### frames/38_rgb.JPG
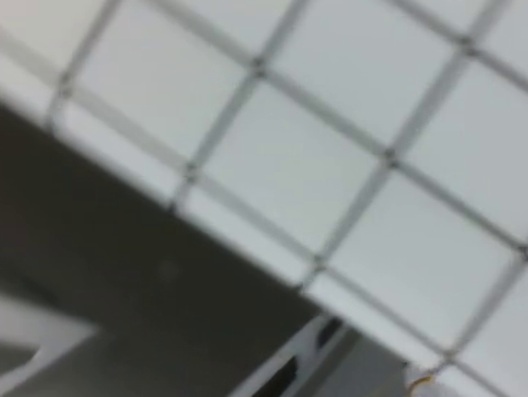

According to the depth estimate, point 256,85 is 10 inches from the camera.
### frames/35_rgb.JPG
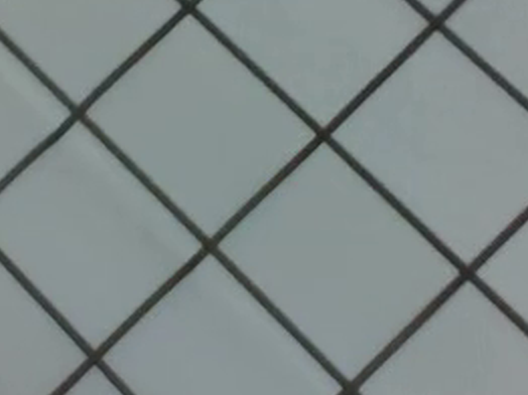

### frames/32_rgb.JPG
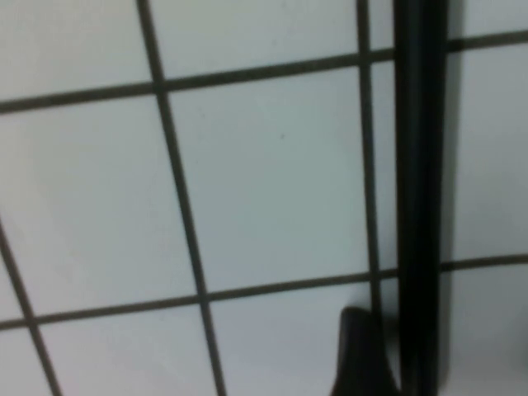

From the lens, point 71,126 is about 4 inches away.
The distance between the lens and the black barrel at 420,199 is 4 inches.
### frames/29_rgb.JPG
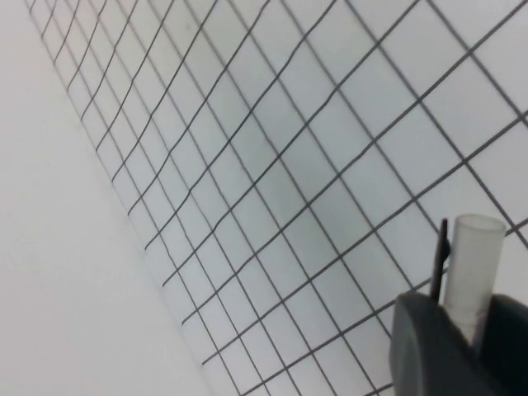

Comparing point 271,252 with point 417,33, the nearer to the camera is point 417,33.
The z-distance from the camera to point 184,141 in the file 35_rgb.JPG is 11 inches.
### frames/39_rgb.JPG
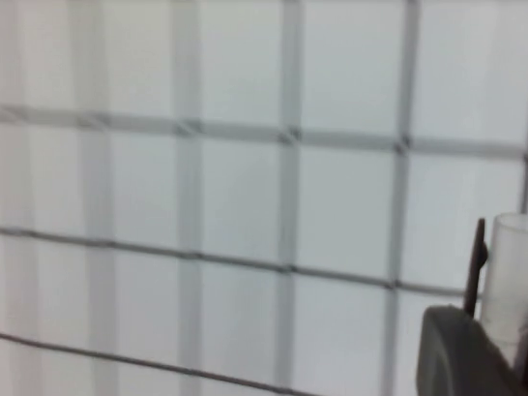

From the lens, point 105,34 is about 11 inches away.
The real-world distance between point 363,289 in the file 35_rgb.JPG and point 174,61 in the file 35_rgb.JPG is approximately 3 inches.
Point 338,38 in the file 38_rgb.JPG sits 10 inches from the camera.
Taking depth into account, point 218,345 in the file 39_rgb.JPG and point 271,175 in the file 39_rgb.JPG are 4 inches apart.
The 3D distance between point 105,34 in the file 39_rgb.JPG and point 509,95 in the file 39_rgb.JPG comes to 7 inches.
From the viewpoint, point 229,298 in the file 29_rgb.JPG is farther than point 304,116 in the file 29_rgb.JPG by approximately 4 inches.
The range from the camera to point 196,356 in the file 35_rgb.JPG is 11 inches.
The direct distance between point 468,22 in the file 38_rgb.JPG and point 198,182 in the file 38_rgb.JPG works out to 4 inches.
